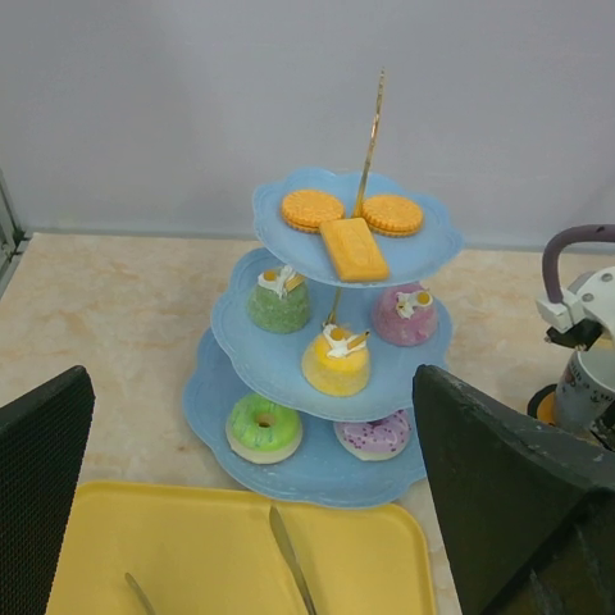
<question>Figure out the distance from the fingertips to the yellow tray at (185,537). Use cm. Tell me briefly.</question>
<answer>The yellow tray at (185,537) is located 35.2 centimeters from the end effector's fingertips.</answer>
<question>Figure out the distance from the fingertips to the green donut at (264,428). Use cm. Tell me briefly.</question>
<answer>The green donut at (264,428) is located 35.2 centimeters from the end effector's fingertips.</answer>
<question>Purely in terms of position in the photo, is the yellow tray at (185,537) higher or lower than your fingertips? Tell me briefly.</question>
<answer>The yellow tray at (185,537) is lower in the photo.</answer>
